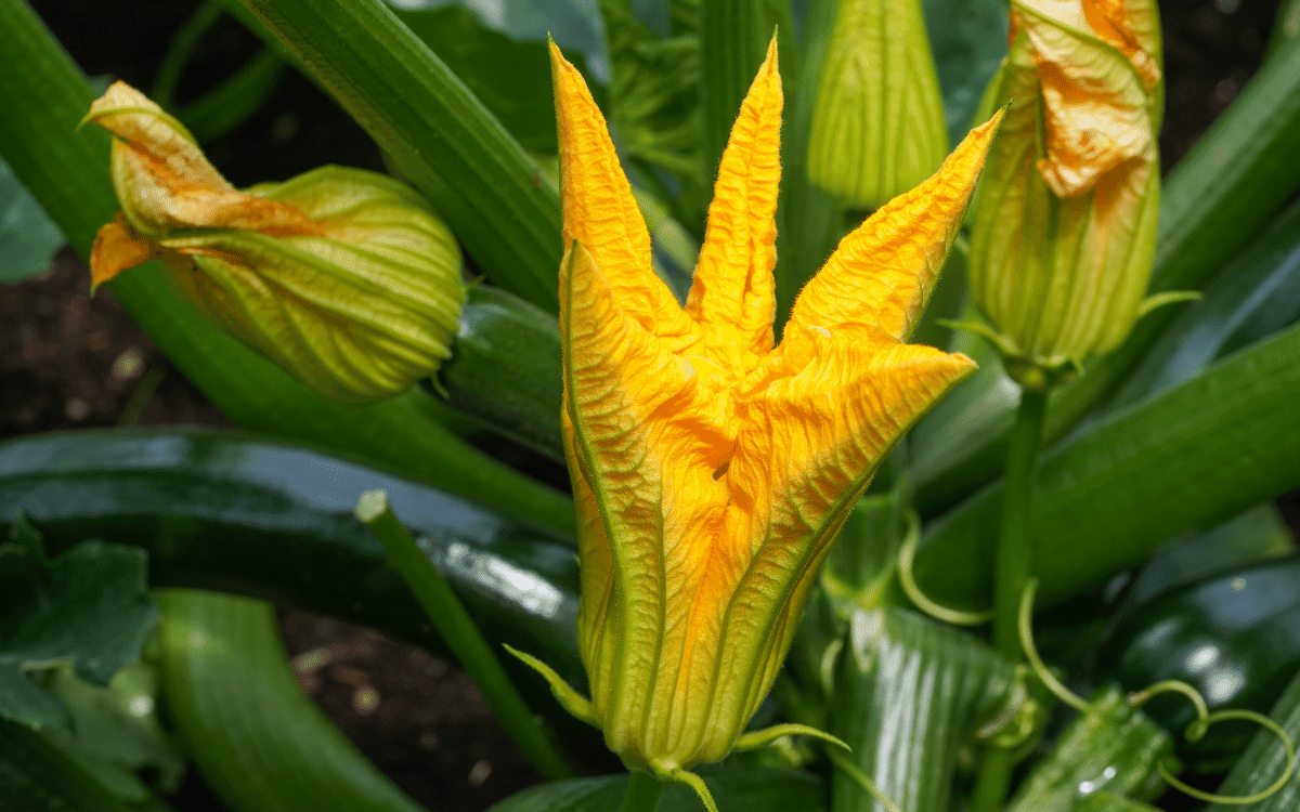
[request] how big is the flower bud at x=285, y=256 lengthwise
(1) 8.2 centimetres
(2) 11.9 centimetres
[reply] (1)
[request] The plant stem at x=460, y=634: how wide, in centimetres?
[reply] 0.7 centimetres
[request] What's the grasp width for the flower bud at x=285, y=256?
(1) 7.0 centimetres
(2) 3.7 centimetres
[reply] (2)
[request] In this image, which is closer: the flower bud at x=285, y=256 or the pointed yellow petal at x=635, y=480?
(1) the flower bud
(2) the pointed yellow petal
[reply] (2)
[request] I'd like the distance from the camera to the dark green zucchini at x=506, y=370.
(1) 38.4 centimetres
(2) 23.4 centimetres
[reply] (1)
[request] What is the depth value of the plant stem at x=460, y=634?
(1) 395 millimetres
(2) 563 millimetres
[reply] (1)
